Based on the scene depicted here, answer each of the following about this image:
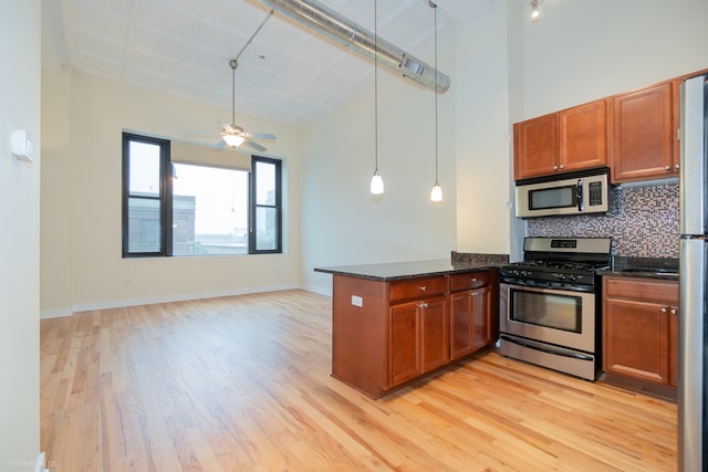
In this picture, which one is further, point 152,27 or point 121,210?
point 121,210

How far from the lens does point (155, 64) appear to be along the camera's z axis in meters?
4.88

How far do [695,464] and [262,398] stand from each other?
2.36m

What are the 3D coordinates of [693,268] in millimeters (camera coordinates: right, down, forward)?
(1241, 117, 1199)

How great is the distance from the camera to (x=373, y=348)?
97.8 inches

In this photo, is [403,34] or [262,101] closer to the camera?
[403,34]

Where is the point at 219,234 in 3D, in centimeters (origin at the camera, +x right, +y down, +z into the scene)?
(-276, -2, 673)

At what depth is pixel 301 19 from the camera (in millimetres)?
3225

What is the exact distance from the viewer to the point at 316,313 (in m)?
5.14

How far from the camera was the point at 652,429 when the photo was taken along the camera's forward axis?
6.80 ft

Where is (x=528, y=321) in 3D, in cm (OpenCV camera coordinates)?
(166, 81, 313)

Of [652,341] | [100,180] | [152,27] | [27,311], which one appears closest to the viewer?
[27,311]

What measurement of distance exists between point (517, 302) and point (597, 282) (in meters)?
0.70

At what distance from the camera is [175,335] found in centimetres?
401

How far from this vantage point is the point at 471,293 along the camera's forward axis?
3.12 metres

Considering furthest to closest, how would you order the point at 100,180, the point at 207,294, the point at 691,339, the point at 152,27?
1. the point at 207,294
2. the point at 100,180
3. the point at 152,27
4. the point at 691,339

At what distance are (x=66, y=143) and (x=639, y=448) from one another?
7.15 m

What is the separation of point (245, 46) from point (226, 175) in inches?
117

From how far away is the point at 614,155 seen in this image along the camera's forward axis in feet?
9.55

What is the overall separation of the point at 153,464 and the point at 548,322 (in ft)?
10.3

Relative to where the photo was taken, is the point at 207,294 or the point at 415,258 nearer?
the point at 415,258

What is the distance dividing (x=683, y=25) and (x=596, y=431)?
11.1 feet

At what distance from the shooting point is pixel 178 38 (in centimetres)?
422
